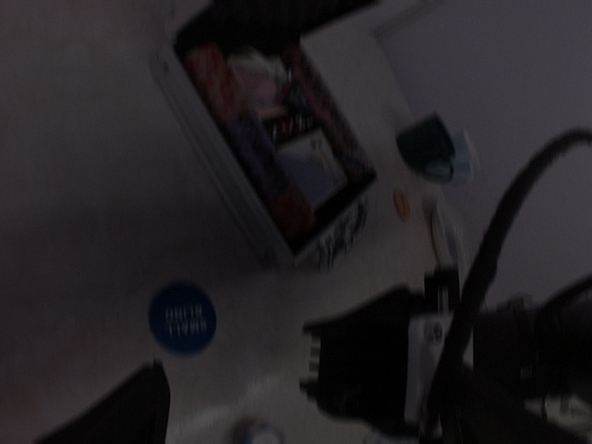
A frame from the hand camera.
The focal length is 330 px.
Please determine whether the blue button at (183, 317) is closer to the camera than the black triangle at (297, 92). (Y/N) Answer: Y
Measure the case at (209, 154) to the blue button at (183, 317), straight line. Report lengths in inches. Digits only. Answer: 4.8
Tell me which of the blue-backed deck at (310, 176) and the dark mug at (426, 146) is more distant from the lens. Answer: dark mug
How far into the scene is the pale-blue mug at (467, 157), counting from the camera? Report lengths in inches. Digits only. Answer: 22.1
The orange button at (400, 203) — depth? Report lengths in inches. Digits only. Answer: 19.5
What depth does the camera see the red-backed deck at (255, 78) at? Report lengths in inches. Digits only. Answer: 11.1
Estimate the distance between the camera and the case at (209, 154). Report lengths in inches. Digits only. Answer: 9.5
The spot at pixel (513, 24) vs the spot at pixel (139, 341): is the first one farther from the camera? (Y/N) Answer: Y
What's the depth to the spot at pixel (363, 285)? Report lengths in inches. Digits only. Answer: 14.2
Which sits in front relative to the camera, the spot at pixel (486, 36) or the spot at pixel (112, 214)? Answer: spot at pixel (112, 214)
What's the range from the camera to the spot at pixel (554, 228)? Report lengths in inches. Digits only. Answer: 23.6
